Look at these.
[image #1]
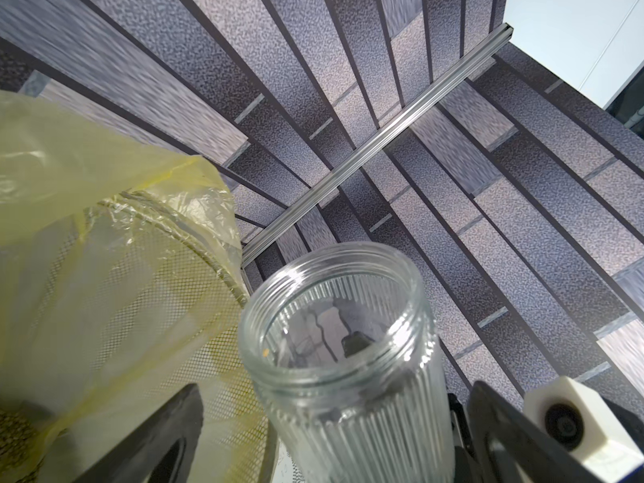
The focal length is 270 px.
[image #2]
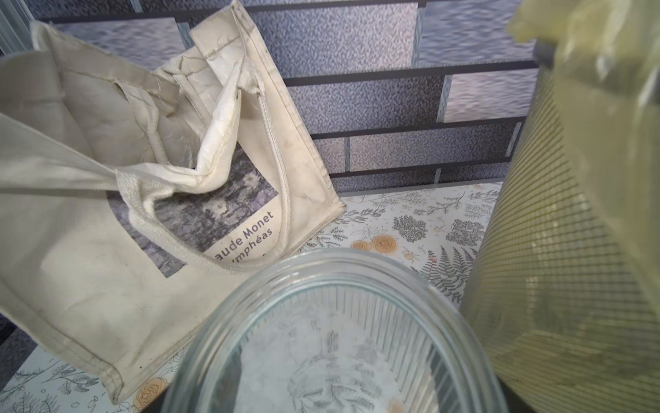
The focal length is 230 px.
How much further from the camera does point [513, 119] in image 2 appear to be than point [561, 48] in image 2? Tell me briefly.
It's 38.3 centimeters deeper.
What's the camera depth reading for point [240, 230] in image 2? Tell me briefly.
About 29.9 centimeters from the camera.
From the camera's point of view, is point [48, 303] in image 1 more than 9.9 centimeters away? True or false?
true
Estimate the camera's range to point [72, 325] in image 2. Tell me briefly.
It's about 20.3 centimeters away.
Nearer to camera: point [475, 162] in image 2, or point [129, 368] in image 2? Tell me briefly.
Point [129, 368] in image 2 is closer.
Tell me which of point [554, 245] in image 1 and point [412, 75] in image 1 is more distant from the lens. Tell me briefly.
Looks like point [412, 75] in image 1.
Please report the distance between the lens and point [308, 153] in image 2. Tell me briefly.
The camera is 37.0 centimeters from point [308, 153] in image 2.
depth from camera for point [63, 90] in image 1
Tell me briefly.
Roughly 36.1 centimeters from the viewpoint.
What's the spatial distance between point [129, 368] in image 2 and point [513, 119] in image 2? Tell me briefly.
I get 70.2 centimeters.
